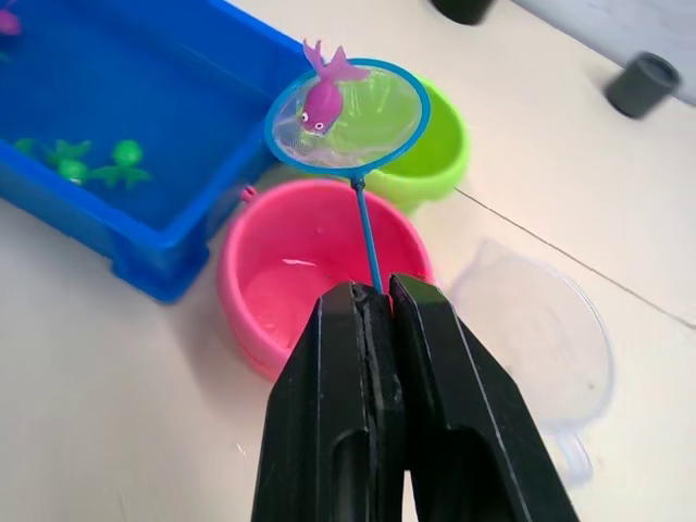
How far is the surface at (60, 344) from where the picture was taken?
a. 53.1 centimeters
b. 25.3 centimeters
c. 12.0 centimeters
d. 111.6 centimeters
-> b
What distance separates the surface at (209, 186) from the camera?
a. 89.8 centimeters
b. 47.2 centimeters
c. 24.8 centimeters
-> c
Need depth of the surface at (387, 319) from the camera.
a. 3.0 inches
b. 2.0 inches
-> a
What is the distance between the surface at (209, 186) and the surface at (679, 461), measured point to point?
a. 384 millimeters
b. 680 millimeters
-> a
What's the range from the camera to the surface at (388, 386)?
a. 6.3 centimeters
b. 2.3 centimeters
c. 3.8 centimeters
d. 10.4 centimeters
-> a
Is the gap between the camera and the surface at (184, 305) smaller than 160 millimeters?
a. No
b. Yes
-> a
